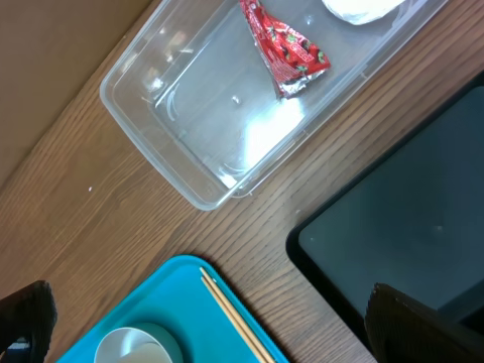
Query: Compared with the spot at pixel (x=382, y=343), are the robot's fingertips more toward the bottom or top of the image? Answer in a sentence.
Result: The robot's fingertips are closer to the top edge than the spot at pixel (x=382, y=343).
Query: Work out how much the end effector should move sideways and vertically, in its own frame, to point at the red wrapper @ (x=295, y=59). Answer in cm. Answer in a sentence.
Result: In gripper coordinates, pointing the fingers straight at the red wrapper @ (x=295, y=59) calls for a shift of 9.4 centimeters to the right and 4.2 centimeters up.
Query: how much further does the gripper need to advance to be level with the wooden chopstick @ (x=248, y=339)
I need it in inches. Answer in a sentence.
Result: Along the gripper's pointing direction, the wooden chopstick @ (x=248, y=339) lies ahead of the fingertips by 8.3 inches.
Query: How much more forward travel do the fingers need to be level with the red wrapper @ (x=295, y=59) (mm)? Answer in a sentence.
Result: The gripper's remaining advance to be level with the red wrapper @ (x=295, y=59) is 312 millimeters.
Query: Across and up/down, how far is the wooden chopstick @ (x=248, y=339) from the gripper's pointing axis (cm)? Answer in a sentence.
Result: To line the gripper up with the wooden chopstick @ (x=248, y=339) in its own frame, it should move 4.7 centimeters to the right and 27.3 centimeters down.
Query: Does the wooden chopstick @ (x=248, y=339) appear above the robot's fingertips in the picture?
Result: No.
